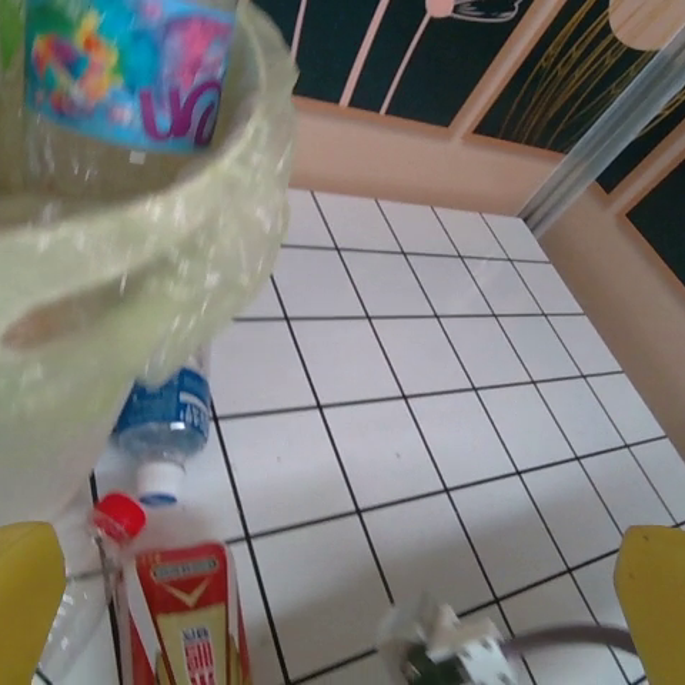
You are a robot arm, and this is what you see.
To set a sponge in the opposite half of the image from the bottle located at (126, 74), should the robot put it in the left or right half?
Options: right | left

right

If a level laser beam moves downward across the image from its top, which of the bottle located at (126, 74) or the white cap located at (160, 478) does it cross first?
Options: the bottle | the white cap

the bottle

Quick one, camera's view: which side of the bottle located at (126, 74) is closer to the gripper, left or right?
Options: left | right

right

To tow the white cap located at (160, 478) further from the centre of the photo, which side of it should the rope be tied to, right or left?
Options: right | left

left

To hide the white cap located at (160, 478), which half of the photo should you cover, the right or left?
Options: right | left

left

